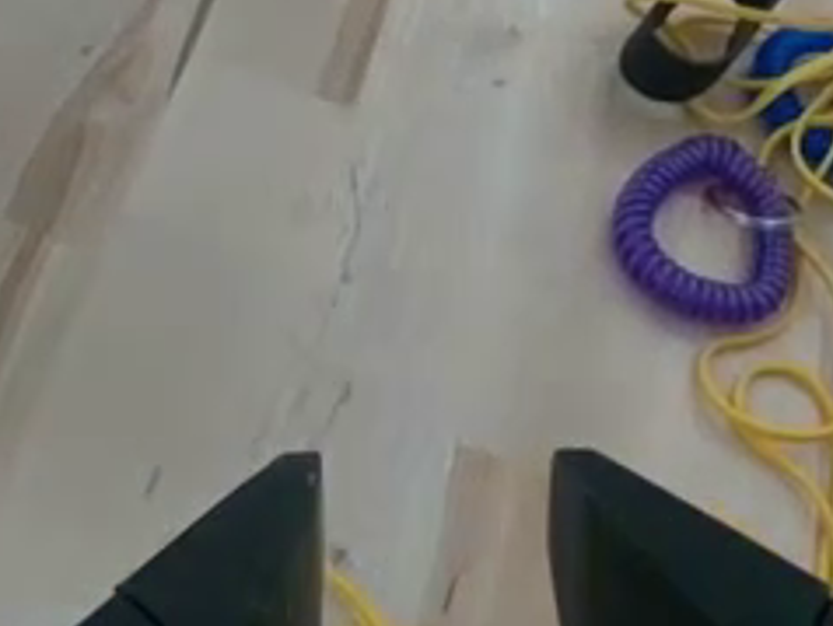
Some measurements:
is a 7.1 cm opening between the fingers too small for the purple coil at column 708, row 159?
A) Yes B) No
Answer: B) No
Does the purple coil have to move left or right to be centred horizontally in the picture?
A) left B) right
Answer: A) left
